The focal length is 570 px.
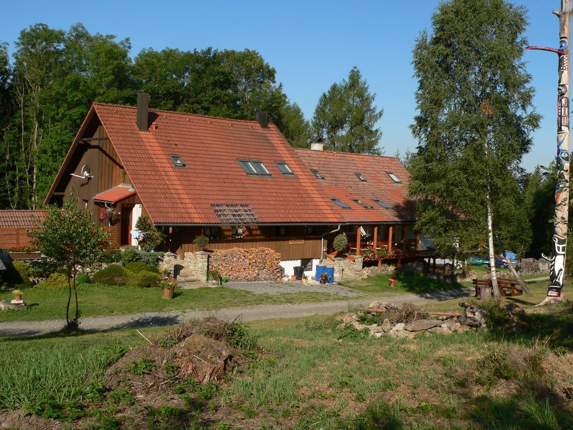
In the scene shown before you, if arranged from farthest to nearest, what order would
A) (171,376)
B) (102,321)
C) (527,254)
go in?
(527,254), (102,321), (171,376)

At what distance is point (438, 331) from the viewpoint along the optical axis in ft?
42.7

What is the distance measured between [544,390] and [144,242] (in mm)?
18359

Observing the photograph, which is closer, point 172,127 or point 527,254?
point 172,127

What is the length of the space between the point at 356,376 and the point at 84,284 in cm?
1408

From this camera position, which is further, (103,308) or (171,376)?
(103,308)

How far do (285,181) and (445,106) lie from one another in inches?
364

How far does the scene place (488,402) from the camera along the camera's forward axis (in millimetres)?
8386

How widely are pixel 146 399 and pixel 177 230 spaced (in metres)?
16.4

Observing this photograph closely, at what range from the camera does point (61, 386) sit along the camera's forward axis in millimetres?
8577

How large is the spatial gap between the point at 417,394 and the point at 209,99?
38.4 metres

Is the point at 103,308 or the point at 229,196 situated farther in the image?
the point at 229,196

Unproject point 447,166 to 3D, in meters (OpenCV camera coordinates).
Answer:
(6.62, -2.00, 23.45)

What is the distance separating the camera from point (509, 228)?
124ft

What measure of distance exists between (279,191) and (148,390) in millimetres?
20177

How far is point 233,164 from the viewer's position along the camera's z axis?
94.5ft

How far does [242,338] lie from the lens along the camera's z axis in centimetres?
1093

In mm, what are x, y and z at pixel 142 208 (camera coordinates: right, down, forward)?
(-6408, -285, 25480)

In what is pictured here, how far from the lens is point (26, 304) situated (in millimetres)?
17574

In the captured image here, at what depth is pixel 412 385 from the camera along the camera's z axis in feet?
30.0

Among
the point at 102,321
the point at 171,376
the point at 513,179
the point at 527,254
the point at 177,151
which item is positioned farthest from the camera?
the point at 527,254

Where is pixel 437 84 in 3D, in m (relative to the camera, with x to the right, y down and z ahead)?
(6.41, -5.54, 24.24)

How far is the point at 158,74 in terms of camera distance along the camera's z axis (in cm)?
4473
